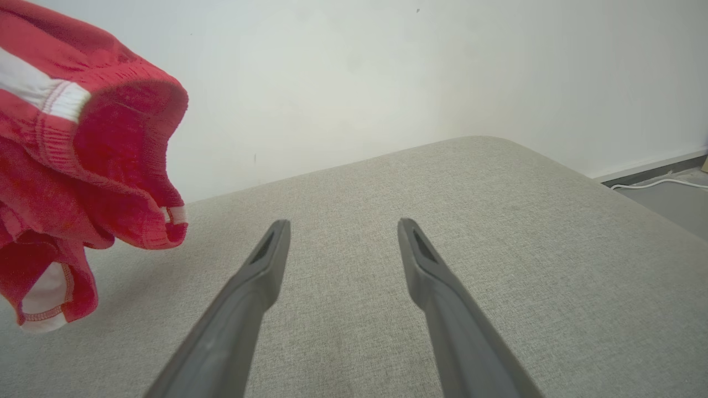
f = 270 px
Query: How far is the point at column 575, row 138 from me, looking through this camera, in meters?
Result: 0.609
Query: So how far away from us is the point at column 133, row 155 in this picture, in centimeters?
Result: 18.4
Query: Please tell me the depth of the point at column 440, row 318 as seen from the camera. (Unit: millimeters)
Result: 72
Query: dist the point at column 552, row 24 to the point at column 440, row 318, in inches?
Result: 26.6
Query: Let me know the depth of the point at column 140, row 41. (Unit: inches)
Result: 17.0
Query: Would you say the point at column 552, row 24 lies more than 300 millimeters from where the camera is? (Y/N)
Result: Y.
